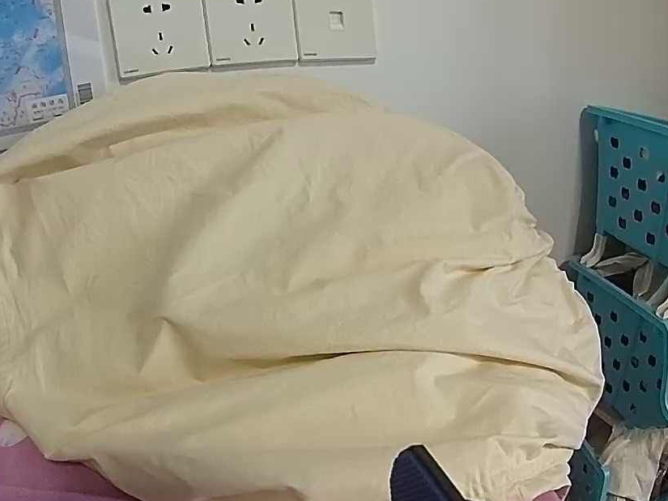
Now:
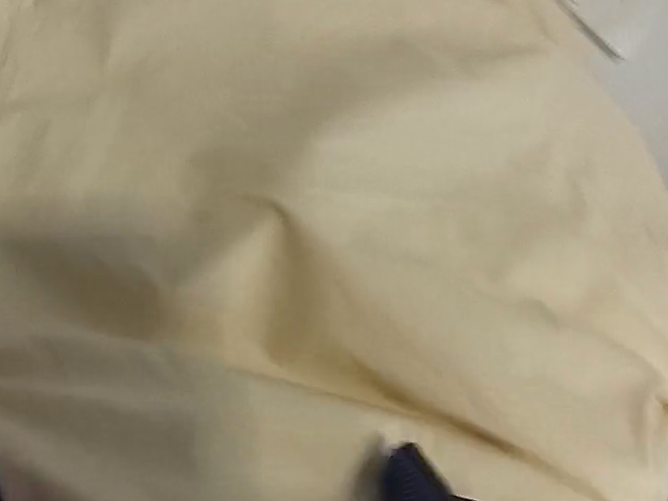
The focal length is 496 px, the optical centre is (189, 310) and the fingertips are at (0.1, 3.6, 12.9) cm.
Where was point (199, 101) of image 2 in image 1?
[112, 289]
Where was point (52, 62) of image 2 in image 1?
[44, 301]
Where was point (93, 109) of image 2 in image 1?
[74, 314]
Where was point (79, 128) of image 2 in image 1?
[73, 326]
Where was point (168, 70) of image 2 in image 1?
[98, 278]
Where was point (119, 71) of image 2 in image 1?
[76, 290]
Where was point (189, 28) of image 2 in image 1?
[93, 256]
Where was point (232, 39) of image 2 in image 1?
[113, 251]
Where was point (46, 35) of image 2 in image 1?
[33, 289]
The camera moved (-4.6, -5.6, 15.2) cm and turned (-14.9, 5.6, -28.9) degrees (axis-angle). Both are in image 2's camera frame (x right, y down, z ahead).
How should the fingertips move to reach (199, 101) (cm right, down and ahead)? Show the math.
Match in image 1: (112, 289)
Lens distortion: large, but it has little effect on this depth
Corrected for the turn = (112, 289) rotated by (14.9, -5.6, 28.9) degrees = (113, 108)
Disparity in x = 113 - 199 = -86 px
Pixels from centre = 113 - 189 = -76 px
Depth = (focal length * move right - pixels from centre * move ahead) / disparity = (496 * (-4.6) - (-76) * 15.2) / (-86) = (-2281.6 - (-1155.2)) / (-86) = -1126.4 / (-86) = 13.1 cm
Right of the camera: about 0.3 cm
Down from the camera: about -5.8 cm
Offset = (right, down, depth) - fingertips = (0.3, -5.8, 13.1) - (0.1, 3.6, 12.9) = (0.2, -9.4, 0.2) cm
Would the fingertips close on that exact spot? no
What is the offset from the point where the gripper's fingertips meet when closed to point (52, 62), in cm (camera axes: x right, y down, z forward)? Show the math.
Match in image 1: (44, 301)
Lens distortion: too large to triangulate
Depth: about 14.2 cm
Right of the camera: about -4.4 cm
Down from the camera: about -8.0 cm
Offset = (right, down, depth) - fingertips = (-4.4, -8.0, 14.2) - (0.1, 3.6, 12.9) = (-4.5, -11.6, 1.3) cm
Would the fingertips close on that exact spot? no
